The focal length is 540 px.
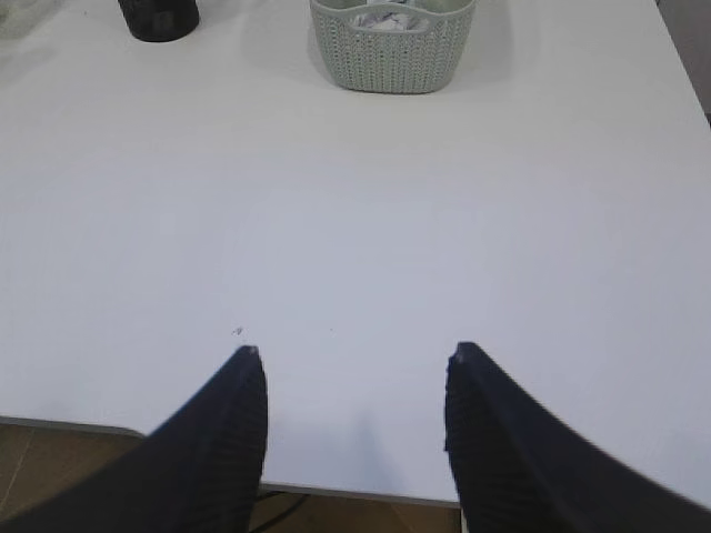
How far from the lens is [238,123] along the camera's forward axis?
0.52 m

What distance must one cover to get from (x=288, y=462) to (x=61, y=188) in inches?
12.33

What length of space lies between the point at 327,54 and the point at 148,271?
258mm

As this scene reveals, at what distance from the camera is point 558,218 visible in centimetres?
44.0

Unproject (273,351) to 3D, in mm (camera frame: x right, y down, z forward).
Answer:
(-58, 73, 377)

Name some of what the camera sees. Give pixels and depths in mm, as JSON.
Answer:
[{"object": "basket", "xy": [391, 50], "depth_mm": 486}]

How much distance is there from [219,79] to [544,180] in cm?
33.5

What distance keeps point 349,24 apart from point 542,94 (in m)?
0.20

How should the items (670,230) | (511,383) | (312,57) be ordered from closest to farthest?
(511,383), (670,230), (312,57)

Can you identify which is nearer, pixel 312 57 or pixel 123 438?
pixel 123 438

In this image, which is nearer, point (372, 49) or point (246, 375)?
point (246, 375)

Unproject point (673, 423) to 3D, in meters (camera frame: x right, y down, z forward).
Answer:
(0.196, 0.110, 0.341)

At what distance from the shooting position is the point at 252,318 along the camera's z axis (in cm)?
39.3

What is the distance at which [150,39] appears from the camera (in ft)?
1.96

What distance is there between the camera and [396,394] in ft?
1.17

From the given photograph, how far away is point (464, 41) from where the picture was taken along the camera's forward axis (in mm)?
498

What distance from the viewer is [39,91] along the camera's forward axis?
554 mm

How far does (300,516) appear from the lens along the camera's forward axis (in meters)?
0.34
